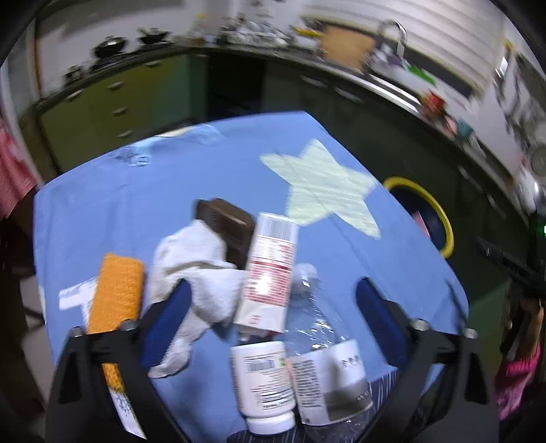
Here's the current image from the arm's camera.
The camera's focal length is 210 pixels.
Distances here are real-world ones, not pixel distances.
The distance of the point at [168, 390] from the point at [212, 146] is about 36.1 cm.
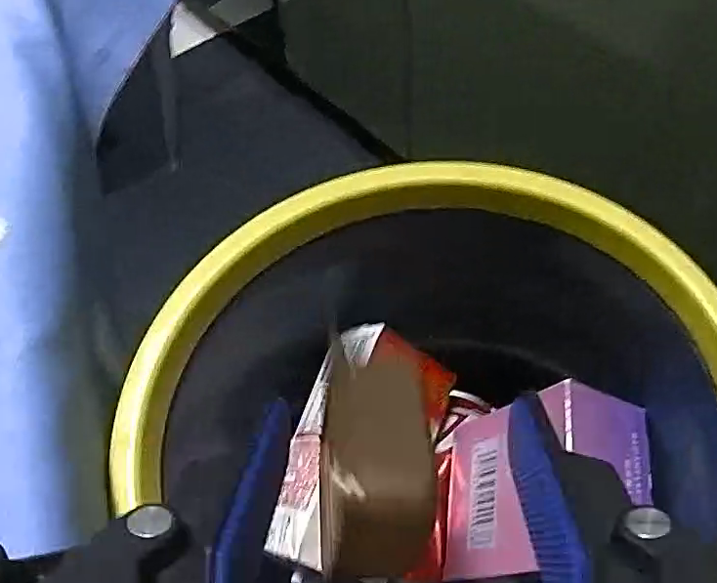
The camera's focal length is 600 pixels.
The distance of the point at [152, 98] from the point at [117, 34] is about 10.0 cm.
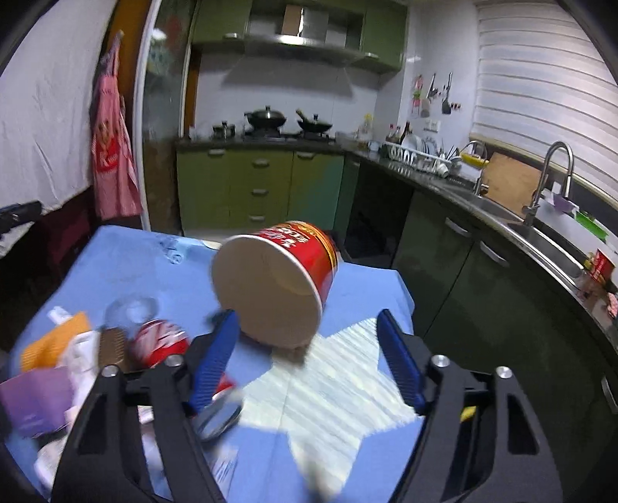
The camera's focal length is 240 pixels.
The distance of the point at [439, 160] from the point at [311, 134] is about 105.3 cm.
